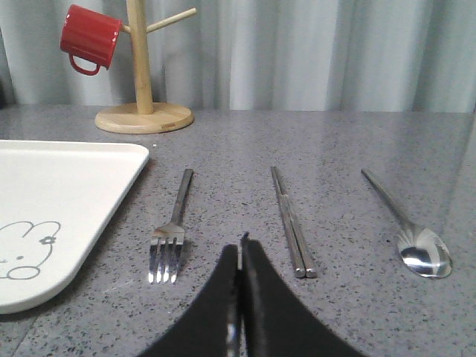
Operator: Sweeping your gaze from the left side of the picture, which of the spoon at x=424, y=252 or the silver fork at x=167, y=237 would you notice earlier?
[a] the silver fork
[b] the spoon
Robot: [a] the silver fork
Operator: If the silver fork at x=167, y=237 were slid straight toward the spoon at x=424, y=252, would it move left or right across the image?
[a] right
[b] left
Robot: [a] right
